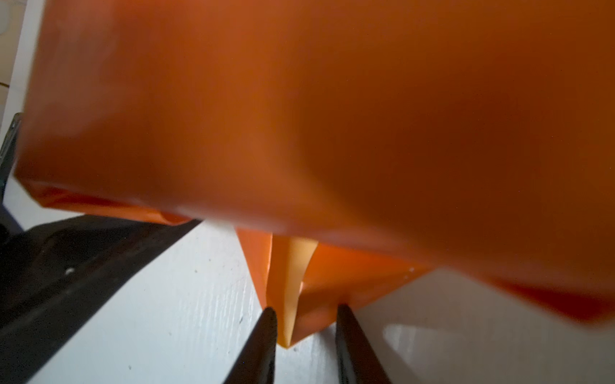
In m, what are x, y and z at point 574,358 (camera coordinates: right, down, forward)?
(0.073, 0.043, 0.068)

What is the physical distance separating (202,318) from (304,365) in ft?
0.209

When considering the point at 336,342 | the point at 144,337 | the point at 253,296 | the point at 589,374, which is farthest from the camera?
the point at 144,337

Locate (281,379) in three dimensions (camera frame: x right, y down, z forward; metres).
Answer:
(-0.011, 0.077, 0.109)

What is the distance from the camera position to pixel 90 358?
0.191m

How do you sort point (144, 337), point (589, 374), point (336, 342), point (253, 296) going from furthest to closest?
point (144, 337) → point (253, 296) → point (336, 342) → point (589, 374)

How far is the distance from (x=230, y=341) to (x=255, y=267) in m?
0.042

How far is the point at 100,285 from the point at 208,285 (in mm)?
53

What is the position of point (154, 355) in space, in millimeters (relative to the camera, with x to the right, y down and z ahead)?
(-93, 94, 152)

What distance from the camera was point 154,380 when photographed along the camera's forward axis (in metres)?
0.150

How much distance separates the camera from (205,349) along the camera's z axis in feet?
0.433

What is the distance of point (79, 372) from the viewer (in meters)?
0.198

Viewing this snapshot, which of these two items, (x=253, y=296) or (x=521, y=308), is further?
(x=253, y=296)

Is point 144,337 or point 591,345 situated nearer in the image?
point 591,345

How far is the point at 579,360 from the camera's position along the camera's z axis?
0.067 meters

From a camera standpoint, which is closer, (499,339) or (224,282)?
(499,339)

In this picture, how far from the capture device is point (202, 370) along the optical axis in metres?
0.132

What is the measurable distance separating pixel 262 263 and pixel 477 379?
0.083 metres

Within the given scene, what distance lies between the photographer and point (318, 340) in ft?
0.331

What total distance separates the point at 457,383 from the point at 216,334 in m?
0.108

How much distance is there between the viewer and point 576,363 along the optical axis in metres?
0.067

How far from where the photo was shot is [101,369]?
0.181m
